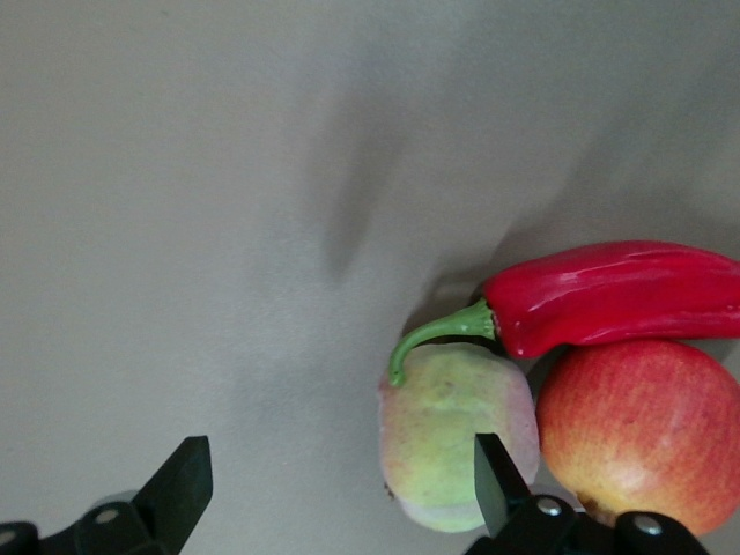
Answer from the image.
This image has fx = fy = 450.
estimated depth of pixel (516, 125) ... 17.9cm.
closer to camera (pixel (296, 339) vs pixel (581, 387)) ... Pixel (581, 387).
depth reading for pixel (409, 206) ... 19.5cm.
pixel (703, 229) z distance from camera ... 18.7cm.
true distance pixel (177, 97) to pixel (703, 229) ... 22.8cm.
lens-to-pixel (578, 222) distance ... 19.1cm.
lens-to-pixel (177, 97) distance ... 18.6cm.
